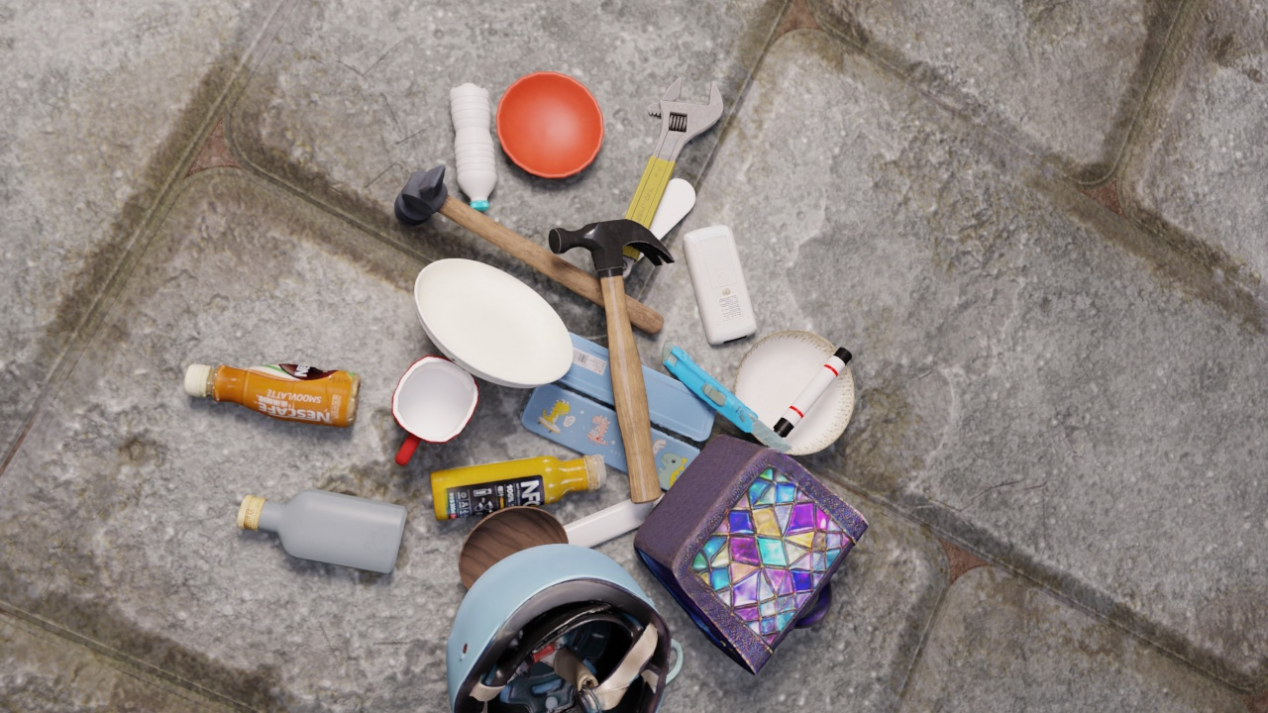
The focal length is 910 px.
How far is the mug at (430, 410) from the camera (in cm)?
94.7
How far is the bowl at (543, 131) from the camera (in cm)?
103.1
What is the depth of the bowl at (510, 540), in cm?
97.6
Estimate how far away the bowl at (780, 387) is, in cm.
105.7
